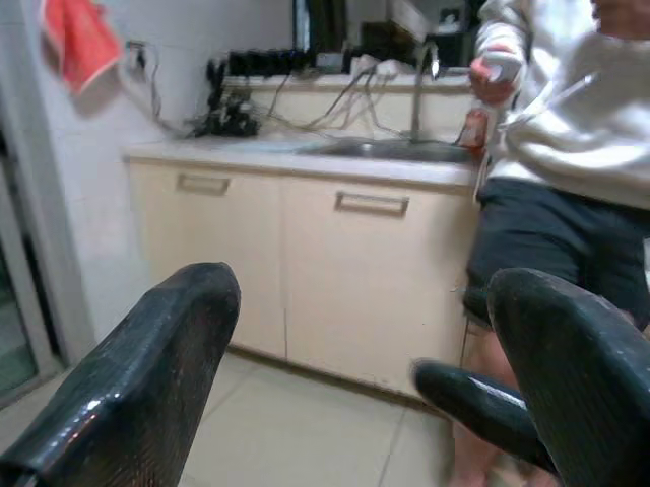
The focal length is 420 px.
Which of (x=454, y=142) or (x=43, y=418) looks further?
(x=454, y=142)

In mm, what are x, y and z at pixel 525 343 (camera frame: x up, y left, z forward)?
(-21, -42, 86)

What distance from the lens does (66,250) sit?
1.132 meters

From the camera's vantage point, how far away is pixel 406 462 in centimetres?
102.1

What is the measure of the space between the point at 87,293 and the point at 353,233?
0.782 m

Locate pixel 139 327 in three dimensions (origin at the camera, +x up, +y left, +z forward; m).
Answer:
(-0.013, 0.030, 0.067)

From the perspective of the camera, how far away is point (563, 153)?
0.684 m

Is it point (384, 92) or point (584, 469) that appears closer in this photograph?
point (584, 469)

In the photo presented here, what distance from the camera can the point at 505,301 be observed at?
94 millimetres

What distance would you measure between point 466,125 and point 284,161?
49.2cm

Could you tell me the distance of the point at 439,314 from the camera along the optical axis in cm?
102.3

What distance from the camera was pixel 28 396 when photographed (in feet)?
3.906

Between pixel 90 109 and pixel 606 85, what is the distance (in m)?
1.168

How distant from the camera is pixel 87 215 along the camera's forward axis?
114.2cm

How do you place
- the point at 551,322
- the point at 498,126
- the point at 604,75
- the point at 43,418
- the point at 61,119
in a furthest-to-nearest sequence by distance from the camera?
the point at 61,119, the point at 498,126, the point at 604,75, the point at 551,322, the point at 43,418

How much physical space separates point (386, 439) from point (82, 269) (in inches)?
37.47

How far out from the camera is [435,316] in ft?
3.375

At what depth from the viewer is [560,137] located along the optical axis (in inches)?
26.65

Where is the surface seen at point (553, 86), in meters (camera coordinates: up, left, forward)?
(0.259, -0.372, 0.672)

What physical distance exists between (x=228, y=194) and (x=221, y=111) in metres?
0.416

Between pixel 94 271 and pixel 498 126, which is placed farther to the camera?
pixel 94 271

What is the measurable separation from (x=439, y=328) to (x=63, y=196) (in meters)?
1.026

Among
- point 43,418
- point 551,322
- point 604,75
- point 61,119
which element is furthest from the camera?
point 61,119
